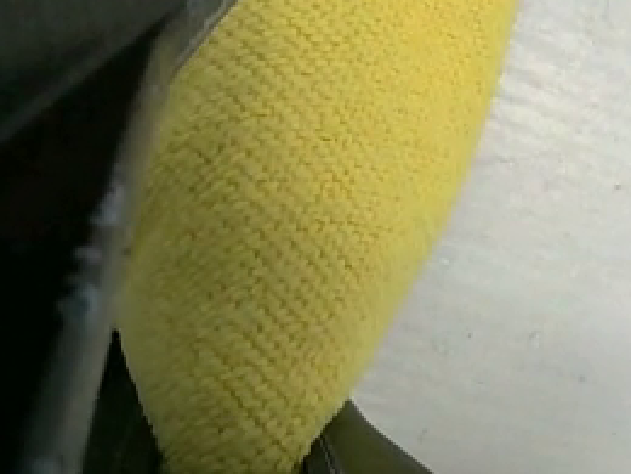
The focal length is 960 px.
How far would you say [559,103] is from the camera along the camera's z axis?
16.4cm

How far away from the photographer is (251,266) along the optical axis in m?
0.101

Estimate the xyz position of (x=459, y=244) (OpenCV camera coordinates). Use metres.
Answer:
(0.024, 0.001, 0.162)

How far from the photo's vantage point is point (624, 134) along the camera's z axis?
167mm

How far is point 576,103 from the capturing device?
164 millimetres

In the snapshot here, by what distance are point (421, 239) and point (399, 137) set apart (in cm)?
1.3

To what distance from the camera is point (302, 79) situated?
0.347 ft

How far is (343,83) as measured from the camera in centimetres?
10.8

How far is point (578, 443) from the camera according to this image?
169mm

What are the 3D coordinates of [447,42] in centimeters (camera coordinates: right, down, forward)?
(1.6, -2.3, 11.7)

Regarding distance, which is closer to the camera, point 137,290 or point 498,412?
point 137,290

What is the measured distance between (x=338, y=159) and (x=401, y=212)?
1.1 cm

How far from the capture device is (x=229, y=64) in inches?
4.08

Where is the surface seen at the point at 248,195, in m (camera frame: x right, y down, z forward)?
(-0.007, -0.004, 0.102)

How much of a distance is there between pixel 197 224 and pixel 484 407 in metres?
0.081

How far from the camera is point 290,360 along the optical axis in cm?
10.1

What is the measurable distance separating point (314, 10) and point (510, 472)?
95mm

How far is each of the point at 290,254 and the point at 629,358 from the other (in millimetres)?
90
